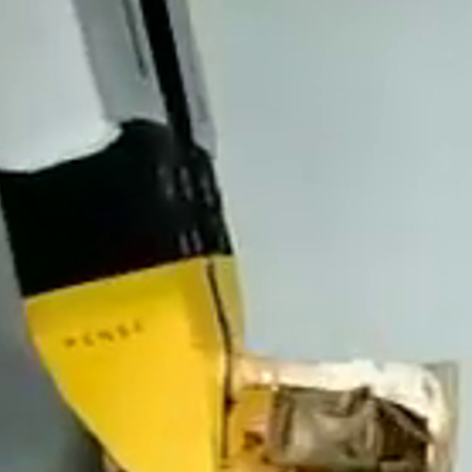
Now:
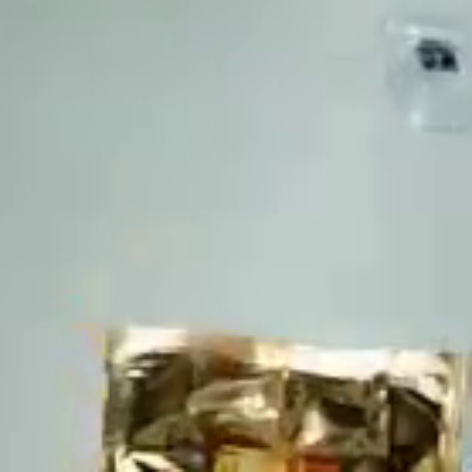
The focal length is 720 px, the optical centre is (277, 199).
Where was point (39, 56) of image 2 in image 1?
[369, 80]
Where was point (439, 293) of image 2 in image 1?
out of view
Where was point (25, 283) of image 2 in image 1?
[416, 286]
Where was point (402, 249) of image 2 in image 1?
out of view
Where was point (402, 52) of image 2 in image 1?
out of view
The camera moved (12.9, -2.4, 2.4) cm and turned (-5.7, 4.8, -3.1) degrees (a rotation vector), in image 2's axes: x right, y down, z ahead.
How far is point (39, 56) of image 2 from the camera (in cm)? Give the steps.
Same point in image 1: (369, 80)
Lens distortion: too large to triangulate
Depth by eye ~ 31.3 cm
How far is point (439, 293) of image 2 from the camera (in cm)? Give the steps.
Same point in image 1: out of view, so can't triangulate
Depth by eye ~ 31.2 cm
